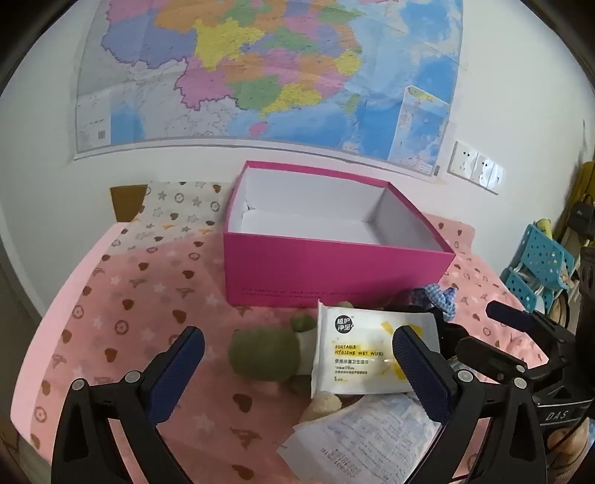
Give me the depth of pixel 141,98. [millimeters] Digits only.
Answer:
282
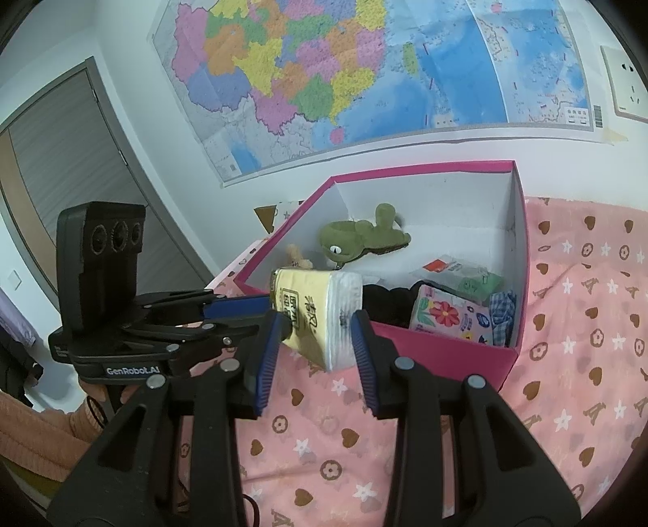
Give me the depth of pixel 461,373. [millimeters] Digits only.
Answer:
131
